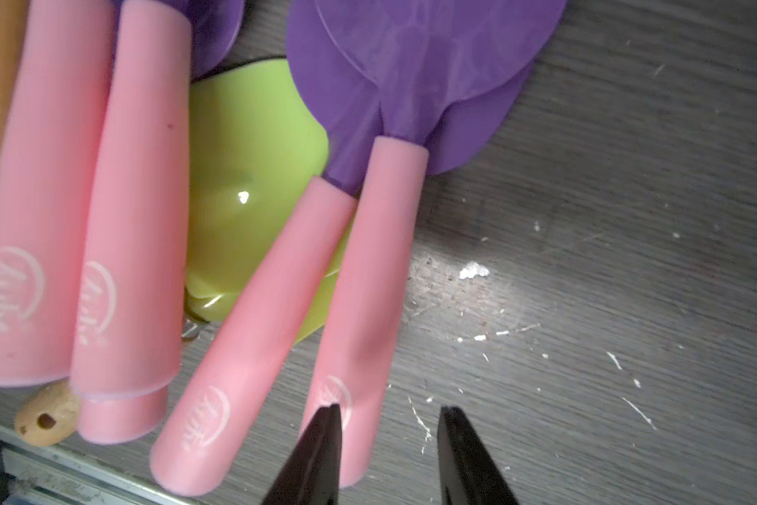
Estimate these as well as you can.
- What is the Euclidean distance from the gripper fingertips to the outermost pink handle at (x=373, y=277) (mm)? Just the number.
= 37
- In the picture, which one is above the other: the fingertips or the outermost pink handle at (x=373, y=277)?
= the outermost pink handle at (x=373, y=277)
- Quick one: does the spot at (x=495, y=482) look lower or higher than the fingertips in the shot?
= lower
